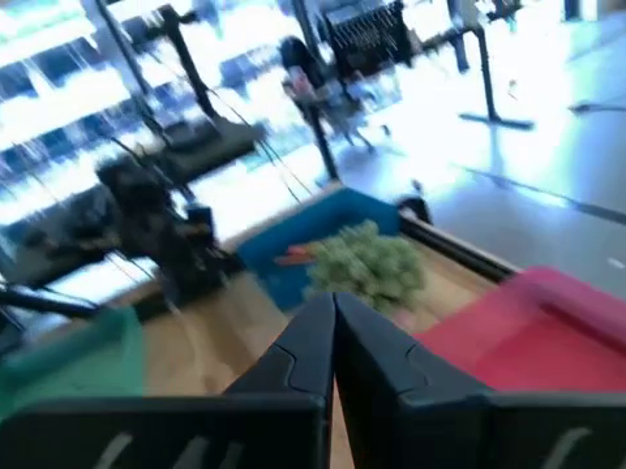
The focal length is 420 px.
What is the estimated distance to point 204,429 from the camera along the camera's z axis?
0.04 m

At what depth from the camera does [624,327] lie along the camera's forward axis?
0.42 m

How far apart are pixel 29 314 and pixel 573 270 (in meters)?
1.86

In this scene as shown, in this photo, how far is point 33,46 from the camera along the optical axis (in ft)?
9.33

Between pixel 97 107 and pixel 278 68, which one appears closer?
pixel 97 107

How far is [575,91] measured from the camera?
3.20 metres

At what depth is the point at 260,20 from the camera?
343.5 cm

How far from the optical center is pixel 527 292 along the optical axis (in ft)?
1.61

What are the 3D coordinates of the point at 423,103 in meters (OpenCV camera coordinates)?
(1.032, -1.233, 4.027)

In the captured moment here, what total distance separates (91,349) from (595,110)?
3.33 m

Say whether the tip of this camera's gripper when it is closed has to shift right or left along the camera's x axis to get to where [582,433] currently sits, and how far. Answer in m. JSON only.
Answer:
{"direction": "right", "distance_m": 0.017}

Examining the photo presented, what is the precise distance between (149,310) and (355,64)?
6.764 feet

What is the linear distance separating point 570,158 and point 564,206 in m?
0.55

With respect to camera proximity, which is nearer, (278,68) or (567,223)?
(567,223)

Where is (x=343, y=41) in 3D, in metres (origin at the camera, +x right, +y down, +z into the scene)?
(0.167, -1.074, 2.355)

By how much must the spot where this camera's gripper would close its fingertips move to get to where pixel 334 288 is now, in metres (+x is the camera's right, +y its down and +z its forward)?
(0.018, 0.044, 0.386)

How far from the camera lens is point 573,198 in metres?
2.15

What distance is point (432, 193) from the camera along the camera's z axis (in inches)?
104.12

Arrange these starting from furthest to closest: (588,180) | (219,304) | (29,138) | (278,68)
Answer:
(278,68), (29,138), (588,180), (219,304)

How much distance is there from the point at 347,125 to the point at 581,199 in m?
2.11

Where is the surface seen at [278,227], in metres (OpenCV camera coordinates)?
(-0.067, -0.014, 0.812)

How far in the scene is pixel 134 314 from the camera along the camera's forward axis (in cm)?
71.5

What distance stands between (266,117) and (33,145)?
5.979 feet

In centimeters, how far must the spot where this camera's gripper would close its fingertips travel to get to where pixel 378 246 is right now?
39.5

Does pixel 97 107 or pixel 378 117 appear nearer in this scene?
pixel 97 107

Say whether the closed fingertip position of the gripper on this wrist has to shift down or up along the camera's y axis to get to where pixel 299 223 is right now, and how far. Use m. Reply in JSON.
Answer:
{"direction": "up", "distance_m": 0.041}

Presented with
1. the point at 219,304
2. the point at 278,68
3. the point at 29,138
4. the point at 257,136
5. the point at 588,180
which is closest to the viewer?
the point at 219,304
